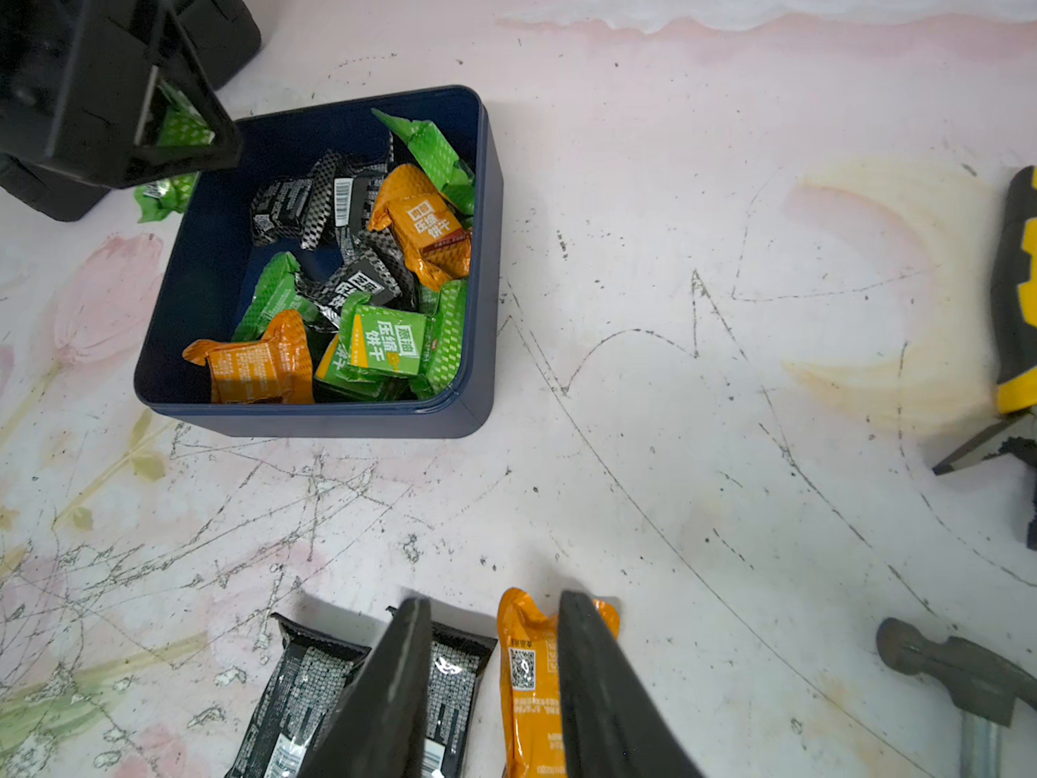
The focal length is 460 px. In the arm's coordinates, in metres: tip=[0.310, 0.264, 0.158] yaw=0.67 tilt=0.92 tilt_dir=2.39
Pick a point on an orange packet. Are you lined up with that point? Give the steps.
Orange packet: at (524, 682)
Spot straight below the gripper: (543, 608)
Gap right in the image: about -0.008 m
Gap up in the image: about -0.024 m
Image right, in the arm's axes = (cos(yaw), sin(yaw)) = (cos(0.67), sin(0.67)) = (0.784, 0.621)
Image up, in the arm's axes = (-sin(yaw), cos(yaw)) = (-0.621, 0.784)
Move = gap right * image right + gap up * image up = -0.008 * (0.784, 0.621) + (-0.024) * (-0.621, 0.784) = (0.009, -0.024) m
New position = tip + move = (0.310, 0.264) + (0.009, -0.024) = (0.319, 0.240) m
Distance to move = sqrt(0.009^2 + (-0.024)^2) = 0.026 m
Lined up (within 0.02 m)? 0.026 >= 0.02, so no
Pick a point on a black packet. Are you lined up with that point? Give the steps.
Black packet: at (292, 710)
Spot straight below the gripper: (543, 608)
Gap right in the image: about -0.116 m
Gap up in the image: about -0.040 m
Image right, in the arm's axes = (cos(yaw), sin(yaw)) = (cos(0.67), sin(0.67)) = (0.784, 0.621)
Image up, in the arm's axes = (-sin(yaw), cos(yaw)) = (-0.621, 0.784)
Move = gap right * image right + gap up * image up = -0.116 * (0.784, 0.621) + (-0.040) * (-0.621, 0.784) = (-0.066, -0.103) m
New position = tip + move = (0.310, 0.264) + (-0.066, -0.103) = (0.244, 0.161) m
Distance to move = sqrt((-0.066)^2 + (-0.103)^2) = 0.122 m
Lined up (within 0.02 m)? 0.122 >= 0.02, so no
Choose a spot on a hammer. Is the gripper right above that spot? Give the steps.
Hammer: at (977, 675)
Spot straight below the gripper: (543, 608)
Gap right in the image: about 0.159 m
Gap up in the image: about -0.019 m
Image right, in the arm's axes = (cos(yaw), sin(yaw)) = (cos(0.67), sin(0.67)) = (0.784, 0.621)
Image up, in the arm's axes = (-sin(yaw), cos(yaw)) = (-0.621, 0.784)
Move = gap right * image right + gap up * image up = 0.159 * (0.784, 0.621) + (-0.019) * (-0.621, 0.784) = (0.136, 0.084) m
New position = tip + move = (0.310, 0.264) + (0.136, 0.084) = (0.446, 0.348) m
Distance to move = sqrt(0.136^2 + 0.084^2) = 0.160 m
Lined up (within 0.02 m)? 0.160 >= 0.02, so no
